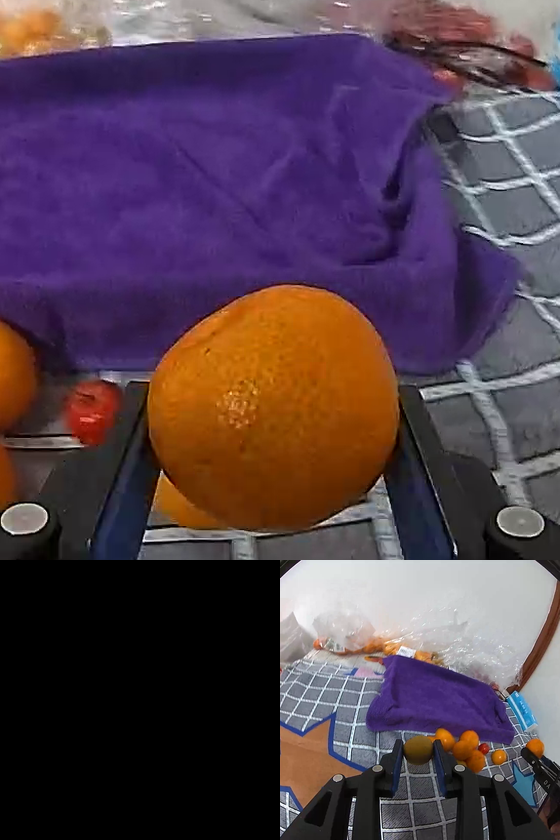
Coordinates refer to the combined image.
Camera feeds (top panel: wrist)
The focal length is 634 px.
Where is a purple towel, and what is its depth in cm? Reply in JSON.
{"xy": [108, 178], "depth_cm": 30.9}
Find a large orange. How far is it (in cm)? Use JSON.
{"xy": [274, 404], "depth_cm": 8.8}
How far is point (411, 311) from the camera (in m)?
0.208
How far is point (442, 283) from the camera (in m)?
0.207
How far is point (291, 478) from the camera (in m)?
0.086
